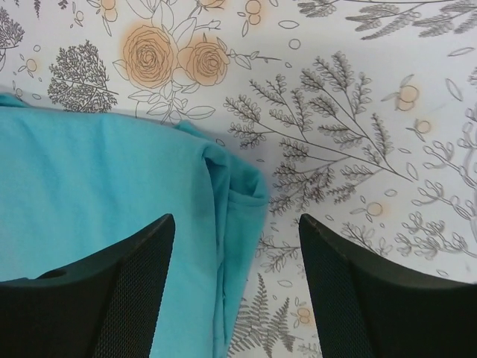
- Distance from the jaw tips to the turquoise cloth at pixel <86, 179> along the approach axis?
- 0.059 meters
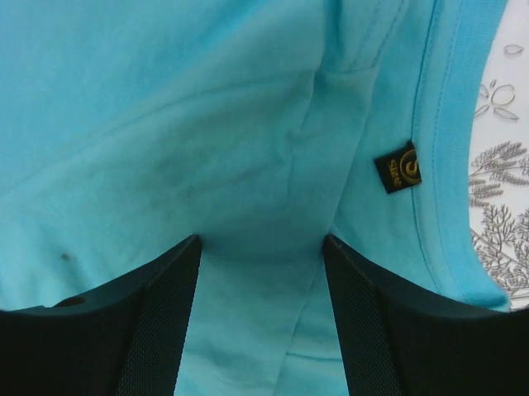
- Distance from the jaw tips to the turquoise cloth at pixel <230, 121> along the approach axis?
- 0.035 meters
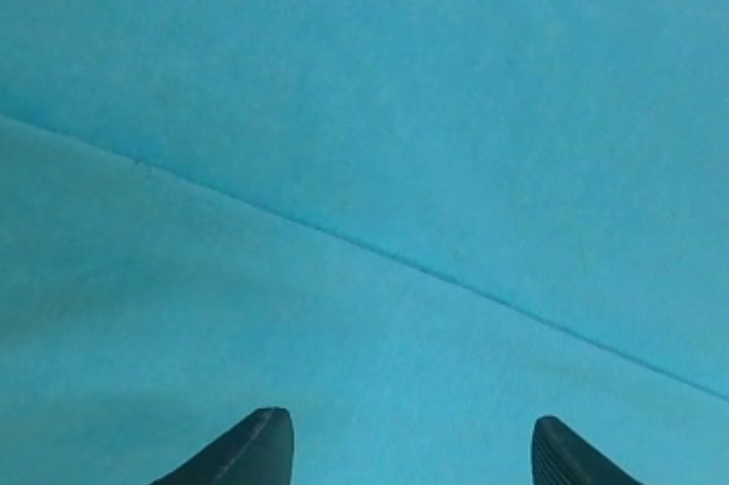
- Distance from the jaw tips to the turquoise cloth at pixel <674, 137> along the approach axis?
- 0.103 meters
